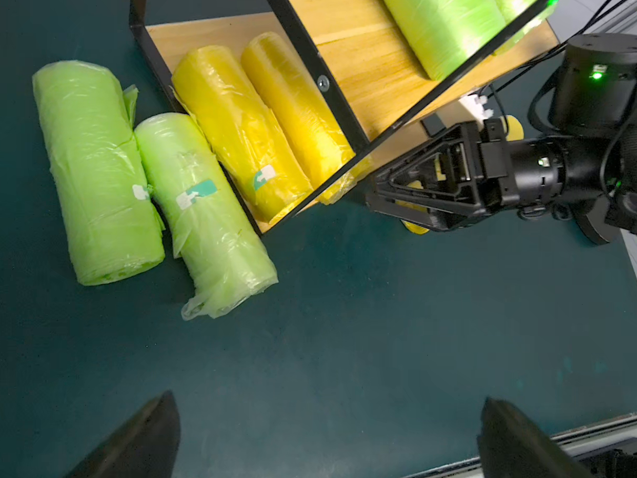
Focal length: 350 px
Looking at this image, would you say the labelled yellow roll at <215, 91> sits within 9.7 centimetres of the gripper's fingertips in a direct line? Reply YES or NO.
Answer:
NO
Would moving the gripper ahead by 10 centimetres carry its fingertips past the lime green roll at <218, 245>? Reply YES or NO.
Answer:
NO
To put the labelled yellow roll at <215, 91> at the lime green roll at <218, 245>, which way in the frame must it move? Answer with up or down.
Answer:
down
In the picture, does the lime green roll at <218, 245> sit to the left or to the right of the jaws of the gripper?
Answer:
left
